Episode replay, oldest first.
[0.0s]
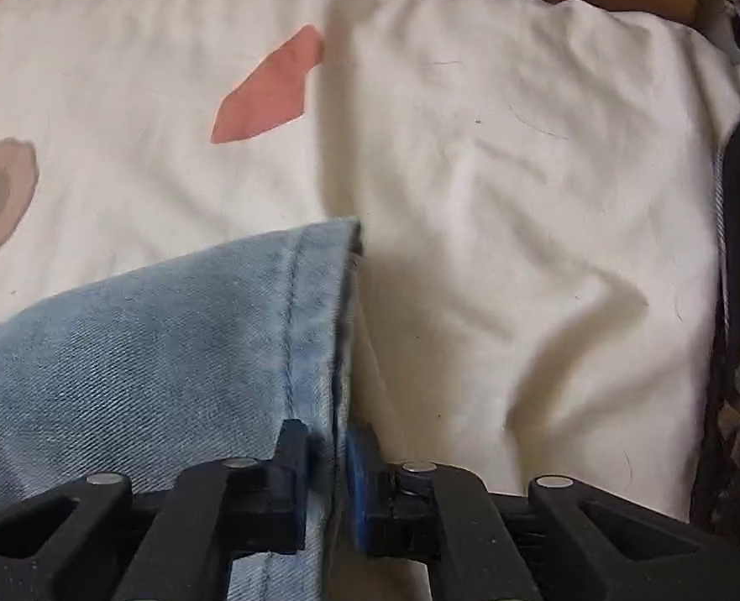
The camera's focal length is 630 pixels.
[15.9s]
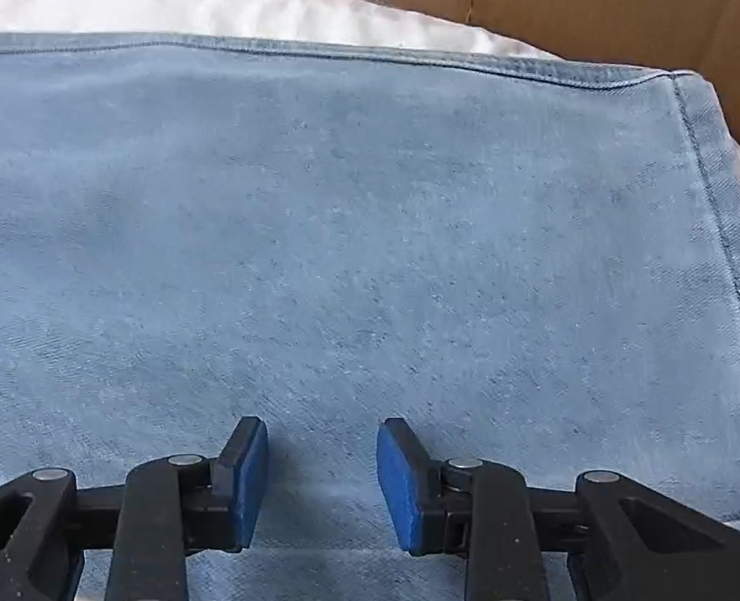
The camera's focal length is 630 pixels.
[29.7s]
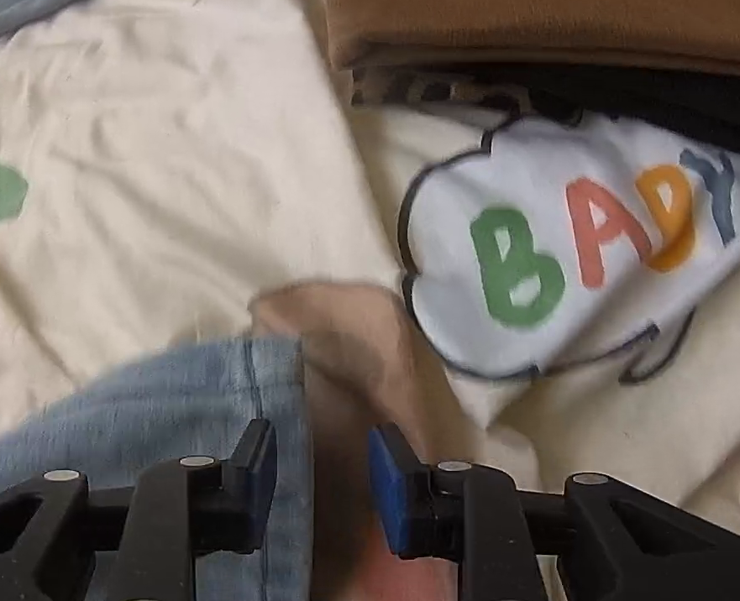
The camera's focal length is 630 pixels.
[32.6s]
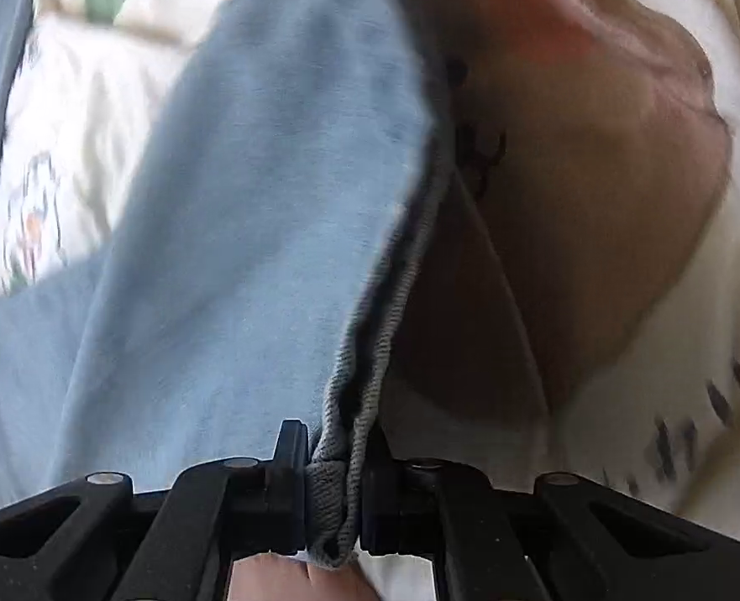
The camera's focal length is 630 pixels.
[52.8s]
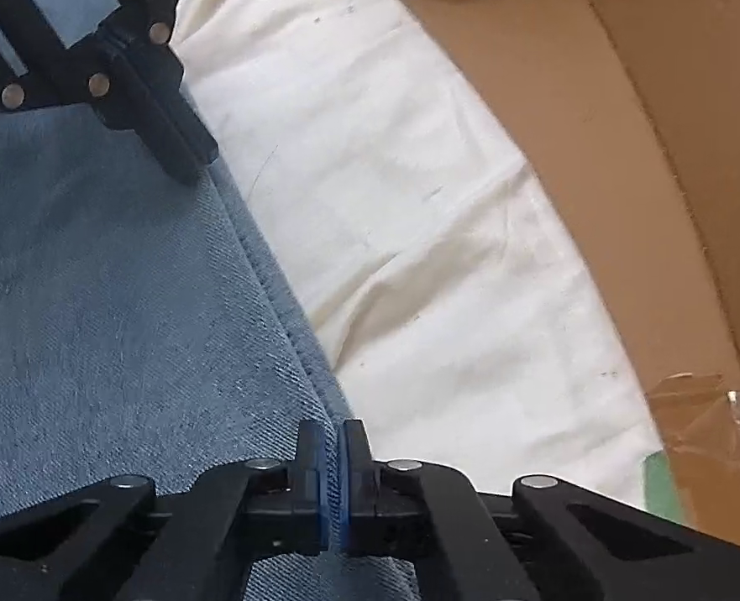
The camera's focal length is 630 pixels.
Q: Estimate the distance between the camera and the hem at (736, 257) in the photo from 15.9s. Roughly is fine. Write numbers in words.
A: Twenty centimetres.
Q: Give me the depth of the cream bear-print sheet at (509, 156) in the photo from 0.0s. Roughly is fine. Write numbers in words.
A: Twenty-four centimetres.
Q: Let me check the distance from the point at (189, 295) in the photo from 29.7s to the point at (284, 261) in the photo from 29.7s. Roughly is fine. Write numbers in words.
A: Four centimetres.
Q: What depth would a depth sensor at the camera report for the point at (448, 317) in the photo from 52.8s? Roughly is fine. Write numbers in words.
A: Twenty-one centimetres.
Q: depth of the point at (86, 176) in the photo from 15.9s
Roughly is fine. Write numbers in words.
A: Twenty-one centimetres.
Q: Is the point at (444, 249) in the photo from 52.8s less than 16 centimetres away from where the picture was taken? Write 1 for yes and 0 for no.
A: 0
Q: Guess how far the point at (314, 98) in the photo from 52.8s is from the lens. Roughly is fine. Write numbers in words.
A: Twenty-six centimetres.
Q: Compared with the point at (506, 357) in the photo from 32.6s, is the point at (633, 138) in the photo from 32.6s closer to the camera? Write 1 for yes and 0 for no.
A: 1
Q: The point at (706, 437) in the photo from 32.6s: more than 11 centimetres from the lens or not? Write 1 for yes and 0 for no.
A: 1
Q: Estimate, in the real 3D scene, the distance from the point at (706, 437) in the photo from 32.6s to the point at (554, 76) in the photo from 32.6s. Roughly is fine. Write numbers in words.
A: Twelve centimetres.
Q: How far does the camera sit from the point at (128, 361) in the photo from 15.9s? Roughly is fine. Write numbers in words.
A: Seventeen centimetres.
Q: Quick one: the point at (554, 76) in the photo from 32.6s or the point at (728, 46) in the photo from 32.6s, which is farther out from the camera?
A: The point at (554, 76) in the photo from 32.6s.
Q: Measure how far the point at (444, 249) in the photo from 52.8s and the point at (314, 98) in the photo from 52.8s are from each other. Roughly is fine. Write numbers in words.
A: Nine centimetres.
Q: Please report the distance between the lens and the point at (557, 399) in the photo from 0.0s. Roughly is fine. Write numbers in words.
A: Twenty centimetres.
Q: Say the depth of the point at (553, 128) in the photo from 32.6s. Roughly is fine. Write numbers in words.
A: Eighteen centimetres.
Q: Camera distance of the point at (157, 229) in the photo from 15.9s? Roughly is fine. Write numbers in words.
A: Twenty centimetres.
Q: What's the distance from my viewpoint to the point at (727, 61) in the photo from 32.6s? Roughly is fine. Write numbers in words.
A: Thirteen centimetres.
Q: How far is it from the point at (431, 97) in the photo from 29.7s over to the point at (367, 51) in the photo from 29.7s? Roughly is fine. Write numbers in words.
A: Three centimetres.
